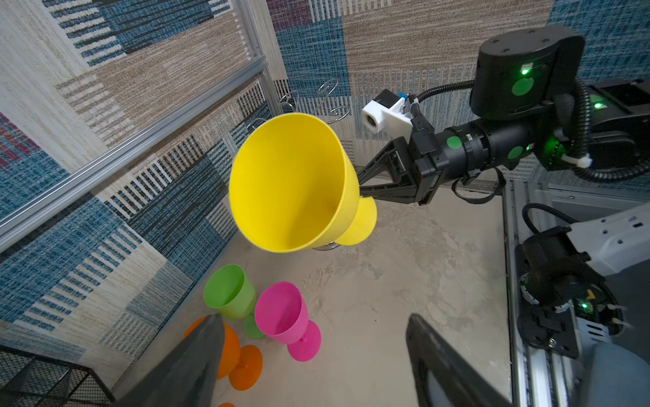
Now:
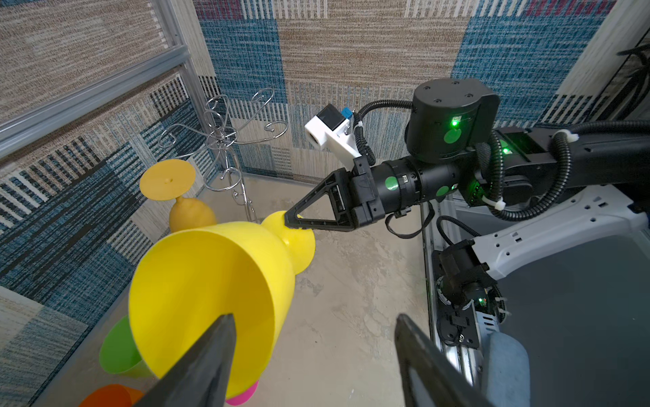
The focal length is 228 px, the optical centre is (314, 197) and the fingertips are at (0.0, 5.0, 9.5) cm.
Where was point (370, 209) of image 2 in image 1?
[432, 159]
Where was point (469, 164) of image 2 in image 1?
[547, 121]
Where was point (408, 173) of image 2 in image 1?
[474, 134]
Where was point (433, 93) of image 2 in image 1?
[502, 44]
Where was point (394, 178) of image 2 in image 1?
[457, 138]
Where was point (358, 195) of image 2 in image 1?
[418, 151]
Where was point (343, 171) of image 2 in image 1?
[402, 139]
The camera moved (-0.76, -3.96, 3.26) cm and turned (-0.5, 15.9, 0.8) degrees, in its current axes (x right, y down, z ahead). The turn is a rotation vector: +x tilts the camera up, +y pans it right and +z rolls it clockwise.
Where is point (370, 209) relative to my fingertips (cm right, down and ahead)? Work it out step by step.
Same point in image 1: (432, 159)
Lens distortion: small, but non-square pixels can throw off triangulation
Depth by eye ~ 23.0 cm
Right of the camera = (x - centre x) * depth / focal length = (370 - 314) * 23.0 / 228 = 5.6 cm
Down from the camera = (y - centre y) * depth / focal length = (209 - 197) * 23.0 / 228 = 1.2 cm
From the fingertips = (right, down, depth) - fingertips = (5.6, 1.2, 23.0) - (0.0, 5.0, 9.5) = (5.6, -3.8, 13.5) cm
Between the fingers? no
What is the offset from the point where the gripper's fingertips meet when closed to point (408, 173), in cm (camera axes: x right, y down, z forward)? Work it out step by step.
Same point in image 1: (474, 134)
Lens distortion: small, but non-square pixels can throw off triangulation
Depth by eye ~ 25.6 cm
Right of the camera ~ 10.6 cm
Down from the camera ~ -2.5 cm
From the fingertips = (right, down, depth) - fingertips = (10.6, -2.5, 25.6) - (0.0, 5.0, 9.5) = (10.6, -7.5, 16.1) cm
Between the fingers? no
